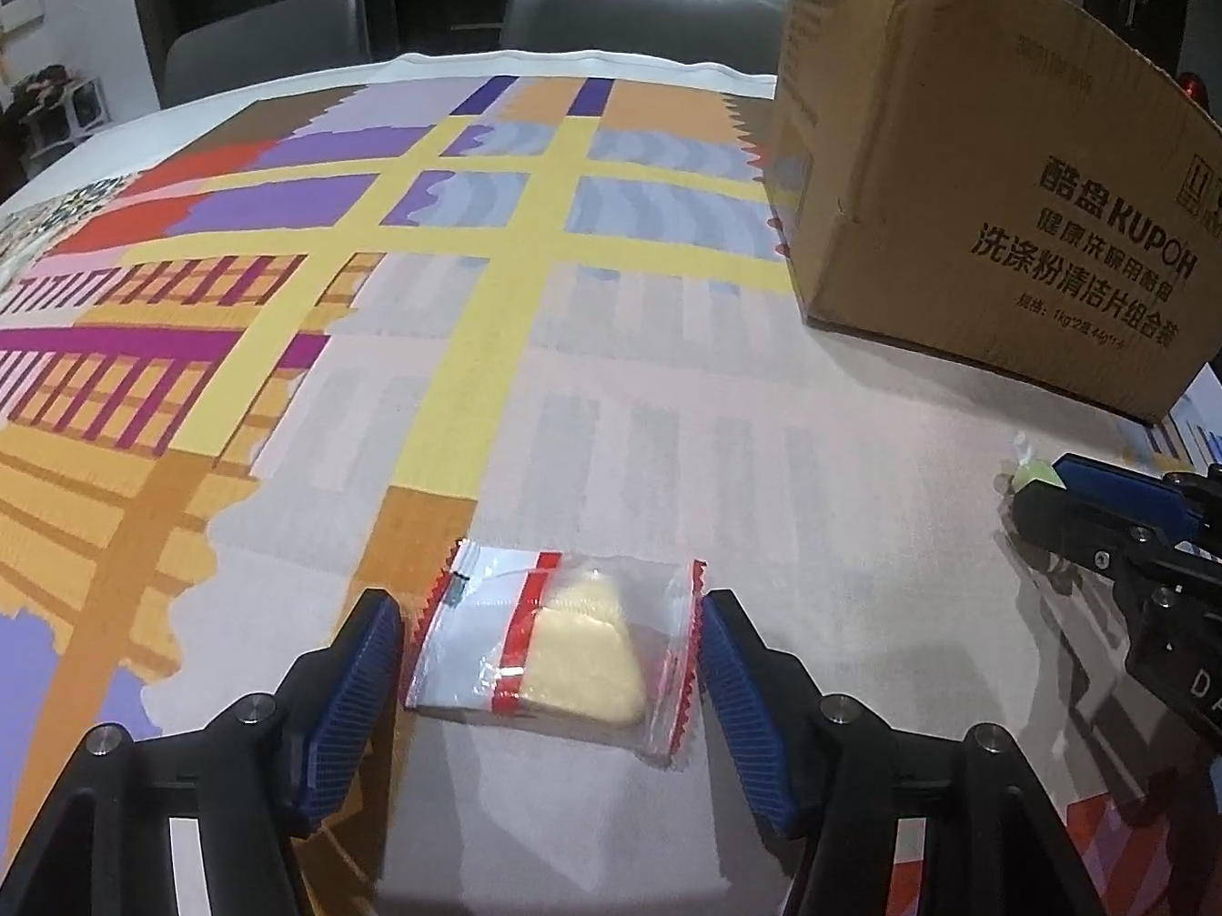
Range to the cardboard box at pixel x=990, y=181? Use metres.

I'd estimate 0.118 metres.

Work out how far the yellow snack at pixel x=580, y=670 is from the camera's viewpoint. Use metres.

That's 0.107 metres.

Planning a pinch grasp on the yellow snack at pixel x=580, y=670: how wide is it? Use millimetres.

22 millimetres or so.

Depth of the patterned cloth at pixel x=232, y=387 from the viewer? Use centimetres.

It's about 17.3 centimetres away.

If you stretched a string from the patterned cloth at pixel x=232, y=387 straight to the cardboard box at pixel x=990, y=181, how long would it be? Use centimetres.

Approximately 26.3 centimetres.

